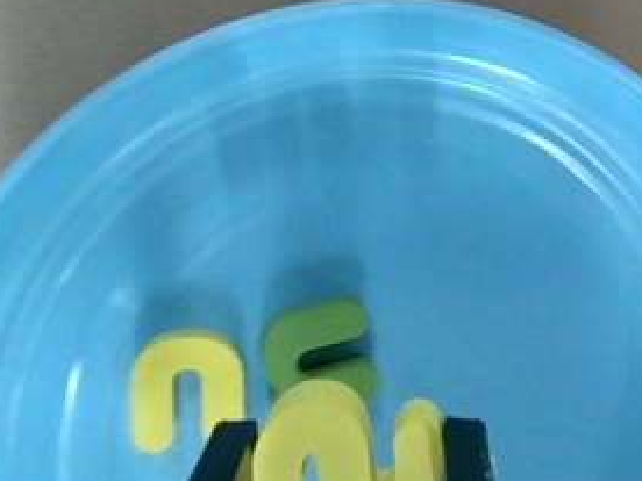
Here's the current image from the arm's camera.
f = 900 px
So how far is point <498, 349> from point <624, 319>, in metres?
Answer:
0.031 metres.
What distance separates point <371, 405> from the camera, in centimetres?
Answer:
20.7 centimetres.
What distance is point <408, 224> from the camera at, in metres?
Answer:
0.203 metres.
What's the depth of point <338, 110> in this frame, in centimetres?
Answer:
19.4 centimetres.
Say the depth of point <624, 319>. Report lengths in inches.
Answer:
8.3 inches.
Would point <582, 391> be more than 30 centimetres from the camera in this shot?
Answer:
Nope.
